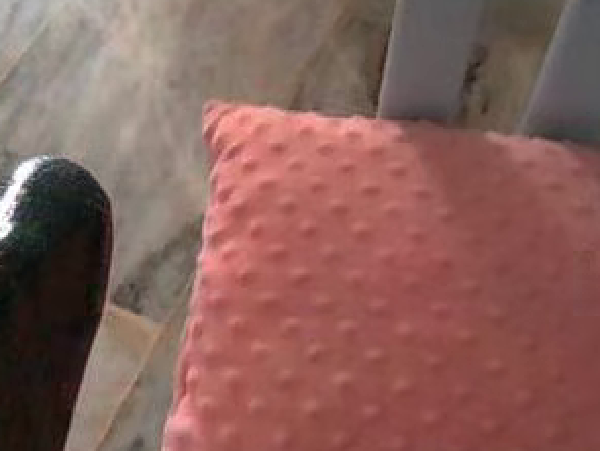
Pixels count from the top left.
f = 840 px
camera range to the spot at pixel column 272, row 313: 408 mm
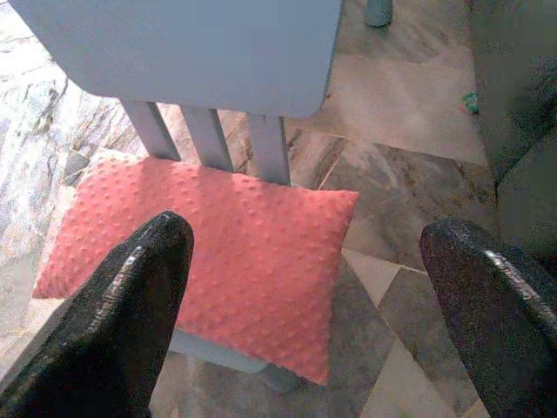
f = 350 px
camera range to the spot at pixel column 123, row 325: 63 mm
